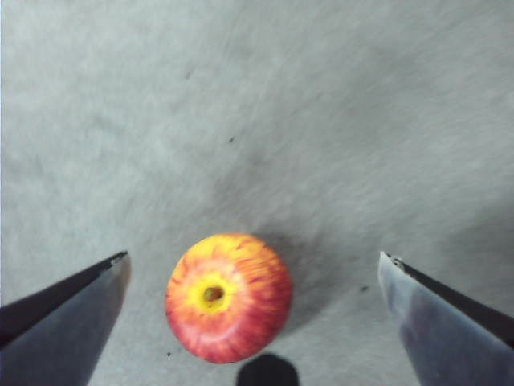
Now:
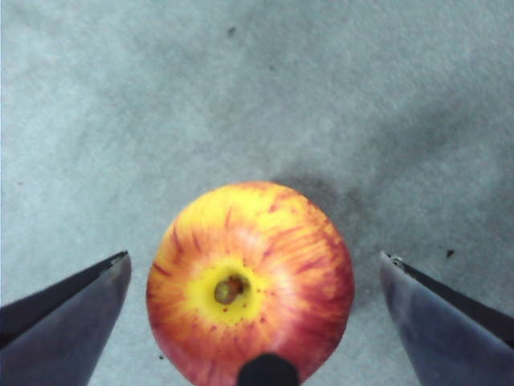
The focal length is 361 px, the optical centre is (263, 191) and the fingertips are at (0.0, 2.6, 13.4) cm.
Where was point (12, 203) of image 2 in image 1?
[79, 242]
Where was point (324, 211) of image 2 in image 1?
[278, 253]
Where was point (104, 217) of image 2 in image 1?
[139, 254]
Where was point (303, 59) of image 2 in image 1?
[275, 158]
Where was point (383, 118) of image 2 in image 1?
[323, 198]
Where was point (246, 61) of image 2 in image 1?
[239, 158]
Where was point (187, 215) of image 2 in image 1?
[192, 250]
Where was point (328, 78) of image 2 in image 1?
[290, 171]
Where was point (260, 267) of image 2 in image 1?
[229, 279]
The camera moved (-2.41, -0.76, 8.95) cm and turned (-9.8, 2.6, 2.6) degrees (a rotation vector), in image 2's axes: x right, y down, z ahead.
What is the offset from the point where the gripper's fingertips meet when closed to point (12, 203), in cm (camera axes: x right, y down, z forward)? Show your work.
Match in image 1: (79, 242)
Lens distortion: small
Without the rotation = (79, 242) rotated by (9.8, -2.6, -2.6) degrees = (61, 189)
Shift in x = 61 − 12 = 49 px
Pixels from centre = 61 − 263 = -202 px
Depth = (focal length × move right − pixels from centre × move ahead) / shift = (361 × (-2.41) − (-202) × 8.95) / 49 = (-870.01 − (-1807.9)) / 49 = 937.89 / 49 = 19.1 cm
Right of the camera = (x − centre x) × depth / focal length = (12 − 263) × 19.1 / 361 = -13.3 cm
Down from the camera = (y − centre y) × depth / focal length = (203 − 191) × 19.1 / 361 = 0.6 cm
From the fingertips = (right, down, depth) − fingertips = (-13.3, 0.6, 19.1) − (0.0, 2.6, 13.4) = (-13.3, -2.0, 5.7) cm
Between the fingers? no
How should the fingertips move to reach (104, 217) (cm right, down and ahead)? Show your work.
Match in image 1: (139, 254)
Lens distortion: small
Without the rotation = (139, 254) rotated by (9.8, -2.6, -2.6) degrees = (124, 198)
Shift in x = 124 − 104 = 20 px
Pixels from centre = 124 − 263 = -139 px
Depth = (focal length × move right − pixels from centre × move ahead) / shift = (361 × (-2.41) − (-139) × 8.95) / 20 = (-870.01 − (-1244.05)) / 20 = 374.04 / 20 = 18.7 cm
Right of the camera = (x − centre x) × depth / focal length = (104 − 263) × 18.7 / 361 = -8.2 cm
Down from the camera = (y − centre y) × depth / focal length = (217 − 191) × 18.7 / 361 = 1.3 cm
From the fingertips = (right, down, depth) − fingertips = (-8.2, 1.3, 18.7) − (0.0, 2.6, 13.4) = (-8.2, -1.3, 5.3) cm
Between the fingers? no
